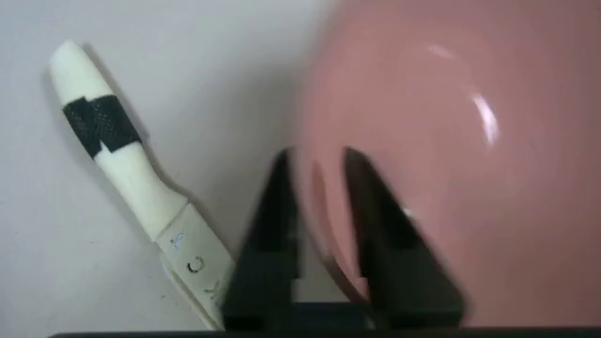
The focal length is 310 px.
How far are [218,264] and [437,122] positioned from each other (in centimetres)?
12.7

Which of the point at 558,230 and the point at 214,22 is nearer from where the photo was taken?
the point at 558,230

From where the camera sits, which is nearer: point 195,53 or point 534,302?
point 534,302

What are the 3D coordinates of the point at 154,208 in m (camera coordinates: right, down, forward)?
(-0.070, 0.017, 0.147)

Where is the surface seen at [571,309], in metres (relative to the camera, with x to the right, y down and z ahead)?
(0.113, 0.056, 0.127)

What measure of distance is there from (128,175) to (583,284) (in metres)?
0.210

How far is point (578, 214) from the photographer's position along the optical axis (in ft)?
0.458

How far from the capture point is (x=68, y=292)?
0.468 ft

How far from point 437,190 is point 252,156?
9.8cm

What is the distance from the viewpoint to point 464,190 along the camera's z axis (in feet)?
0.506

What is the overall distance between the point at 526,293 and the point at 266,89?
164 millimetres

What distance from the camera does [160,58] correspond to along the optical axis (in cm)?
17.3

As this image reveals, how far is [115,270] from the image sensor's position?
14.8 cm

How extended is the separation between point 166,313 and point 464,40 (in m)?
0.190

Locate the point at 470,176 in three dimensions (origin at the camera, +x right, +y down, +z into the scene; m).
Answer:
(0.085, 0.002, 0.154)

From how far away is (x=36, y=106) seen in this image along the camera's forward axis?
157mm

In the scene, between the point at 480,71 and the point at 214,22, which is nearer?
the point at 480,71

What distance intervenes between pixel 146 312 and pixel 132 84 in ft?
0.388

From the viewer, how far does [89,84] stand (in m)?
0.153

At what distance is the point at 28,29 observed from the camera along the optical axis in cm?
16.5

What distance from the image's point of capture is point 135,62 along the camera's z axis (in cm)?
17.0
